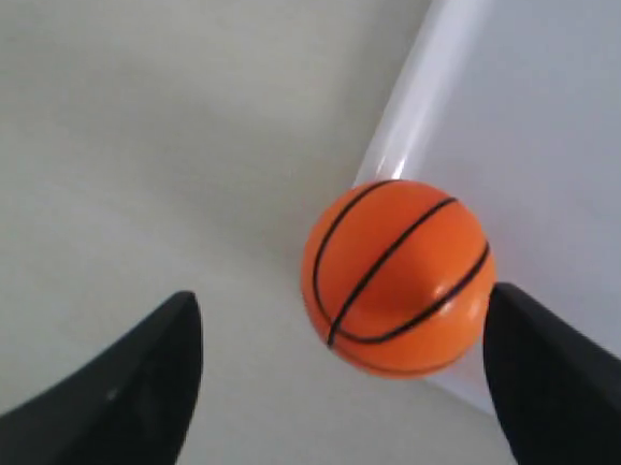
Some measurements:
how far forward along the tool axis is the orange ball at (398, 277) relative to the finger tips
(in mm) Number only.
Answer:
24
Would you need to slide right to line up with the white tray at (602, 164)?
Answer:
yes
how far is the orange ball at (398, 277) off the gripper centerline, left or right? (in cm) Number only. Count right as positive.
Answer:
+1.4
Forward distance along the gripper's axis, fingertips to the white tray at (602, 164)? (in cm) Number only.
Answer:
7.3
